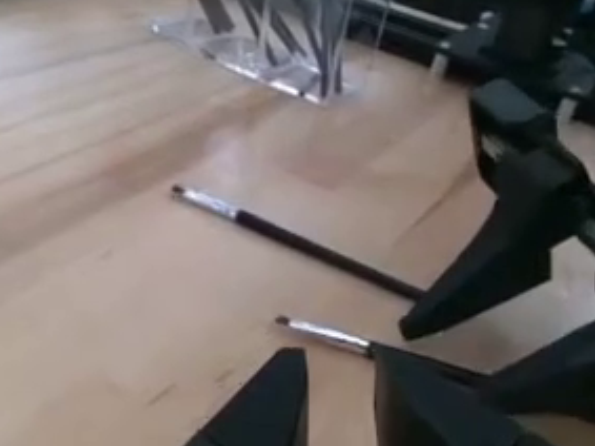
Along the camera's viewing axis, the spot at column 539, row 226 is 24.9 cm out.
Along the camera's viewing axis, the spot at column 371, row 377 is 24.5 cm out.
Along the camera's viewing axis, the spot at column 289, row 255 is 30.4 cm out.
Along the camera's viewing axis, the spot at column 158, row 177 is 34.2 cm out.
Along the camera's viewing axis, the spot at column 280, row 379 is 9.1 cm out.
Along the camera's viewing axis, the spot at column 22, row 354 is 22.3 cm out.
